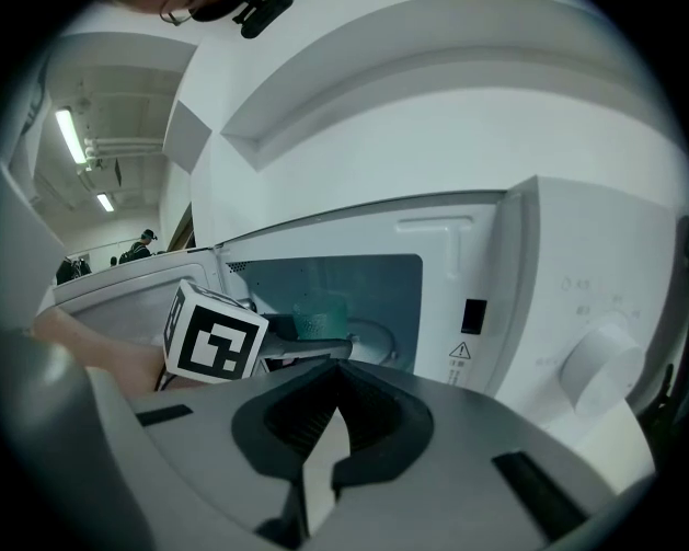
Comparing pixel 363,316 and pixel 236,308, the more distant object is pixel 363,316.
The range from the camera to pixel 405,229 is 3.4 inches.
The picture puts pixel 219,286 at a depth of 9.4 inches.
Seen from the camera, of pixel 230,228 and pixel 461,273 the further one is pixel 230,228.
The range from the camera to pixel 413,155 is 11.8 inches.
